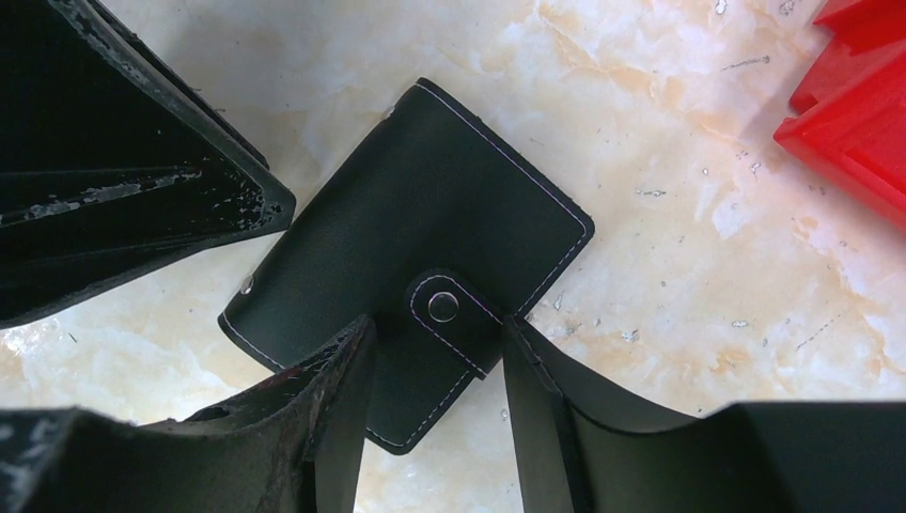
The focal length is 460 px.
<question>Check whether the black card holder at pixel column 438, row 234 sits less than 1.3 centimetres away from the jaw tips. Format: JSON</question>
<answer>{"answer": false}</answer>
